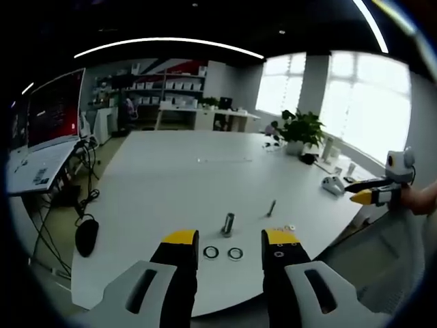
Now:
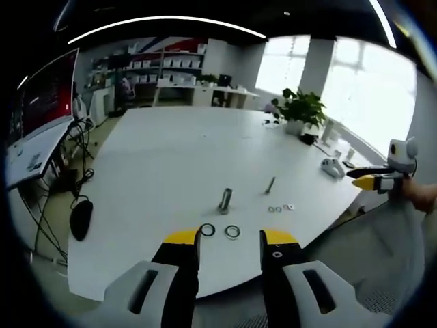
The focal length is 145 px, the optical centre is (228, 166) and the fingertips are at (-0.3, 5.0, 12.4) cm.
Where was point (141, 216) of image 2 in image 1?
[146, 237]
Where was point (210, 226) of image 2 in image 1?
[214, 248]
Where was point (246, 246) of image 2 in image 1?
[249, 266]
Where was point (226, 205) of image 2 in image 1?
[229, 229]
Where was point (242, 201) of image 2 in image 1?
[245, 224]
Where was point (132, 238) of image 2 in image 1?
[137, 257]
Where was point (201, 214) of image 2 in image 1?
[204, 236]
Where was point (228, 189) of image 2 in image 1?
[230, 214]
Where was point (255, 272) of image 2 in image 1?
[258, 291]
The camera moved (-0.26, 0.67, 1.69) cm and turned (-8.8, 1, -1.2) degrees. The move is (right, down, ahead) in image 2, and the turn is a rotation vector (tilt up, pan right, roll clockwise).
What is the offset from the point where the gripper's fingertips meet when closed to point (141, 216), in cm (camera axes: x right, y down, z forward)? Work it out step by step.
In image 1: (146, 237)
Lens distortion: too large to triangulate
Depth by eye ≈ 27.6 cm
Right of the camera ≈ -20.0 cm
Down from the camera ≈ 11.7 cm
Offset = (right, down, depth) − fingertips = (-20.0, 11.7, 27.6) − (-0.3, 5.0, 12.4) = (-19.7, 6.7, 15.2) cm
Is that point where the fingertips would close? no
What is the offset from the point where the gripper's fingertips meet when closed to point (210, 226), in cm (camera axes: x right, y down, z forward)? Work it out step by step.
In image 1: (214, 248)
Lens distortion: too large to triangulate
Depth by eye ≈ 30.2 cm
Right of the camera ≈ -3.9 cm
Down from the camera ≈ 13.4 cm
Offset = (right, down, depth) − fingertips = (-3.9, 13.4, 30.2) − (-0.3, 5.0, 12.4) = (-3.6, 8.4, 17.8) cm
Is that point where the fingertips would close? no
